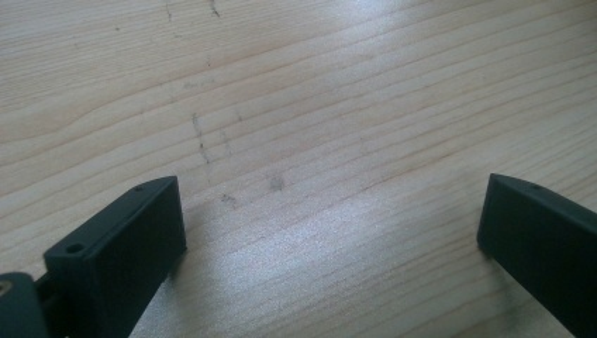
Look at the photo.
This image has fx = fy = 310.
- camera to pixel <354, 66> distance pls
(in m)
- That's 0.135 m.
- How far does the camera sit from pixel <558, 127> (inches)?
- 4.7 in.
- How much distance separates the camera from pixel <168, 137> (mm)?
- Somewhere near 121 mm.
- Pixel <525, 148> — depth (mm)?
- The camera is 116 mm from pixel <525, 148>.
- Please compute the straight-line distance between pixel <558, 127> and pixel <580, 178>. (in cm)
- Just about 2.2 cm.
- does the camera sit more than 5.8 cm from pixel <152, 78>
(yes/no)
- yes
